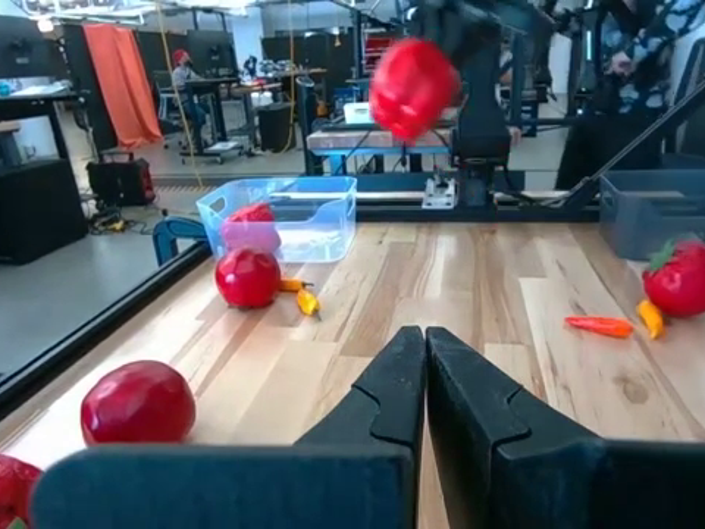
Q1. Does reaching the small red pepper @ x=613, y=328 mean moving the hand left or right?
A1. right

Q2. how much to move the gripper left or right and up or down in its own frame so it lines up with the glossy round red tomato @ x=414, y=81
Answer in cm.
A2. 1.7 cm right and 6.8 cm up

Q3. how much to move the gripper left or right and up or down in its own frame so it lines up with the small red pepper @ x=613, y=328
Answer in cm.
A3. 19.3 cm right and 13.8 cm down

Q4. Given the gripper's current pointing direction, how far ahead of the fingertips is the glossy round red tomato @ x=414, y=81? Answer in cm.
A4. 36.8 cm

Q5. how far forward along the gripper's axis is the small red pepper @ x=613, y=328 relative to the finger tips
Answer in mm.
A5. 282 mm

